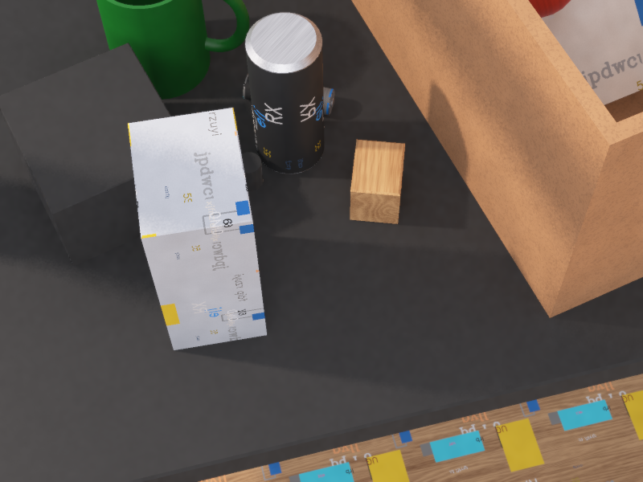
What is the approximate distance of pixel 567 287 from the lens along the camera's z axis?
0.823 metres

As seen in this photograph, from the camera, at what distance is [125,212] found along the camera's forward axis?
0.861 m

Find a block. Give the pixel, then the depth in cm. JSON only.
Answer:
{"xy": [377, 181], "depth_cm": 86.8}

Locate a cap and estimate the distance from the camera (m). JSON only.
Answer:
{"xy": [252, 170], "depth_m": 0.894}

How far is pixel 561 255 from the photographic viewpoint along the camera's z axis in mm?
794

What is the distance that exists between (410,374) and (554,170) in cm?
18.3

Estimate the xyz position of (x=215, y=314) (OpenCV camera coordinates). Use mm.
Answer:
(-72, 50, 812)

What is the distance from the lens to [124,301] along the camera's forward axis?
87.0 cm

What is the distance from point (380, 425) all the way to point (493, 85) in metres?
0.244

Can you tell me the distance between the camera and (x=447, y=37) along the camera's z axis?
2.742 ft

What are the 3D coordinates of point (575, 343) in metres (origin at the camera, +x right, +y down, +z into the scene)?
(0.181, 0.073, 0.849)

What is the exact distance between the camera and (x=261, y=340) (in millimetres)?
853

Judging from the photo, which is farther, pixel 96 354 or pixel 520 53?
pixel 96 354

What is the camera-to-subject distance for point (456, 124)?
88.6cm

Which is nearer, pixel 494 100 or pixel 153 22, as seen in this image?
pixel 494 100

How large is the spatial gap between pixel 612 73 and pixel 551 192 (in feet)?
0.541

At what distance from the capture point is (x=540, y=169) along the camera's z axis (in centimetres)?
77.2

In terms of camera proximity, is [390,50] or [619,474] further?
[619,474]

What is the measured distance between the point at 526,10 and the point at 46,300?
0.402m
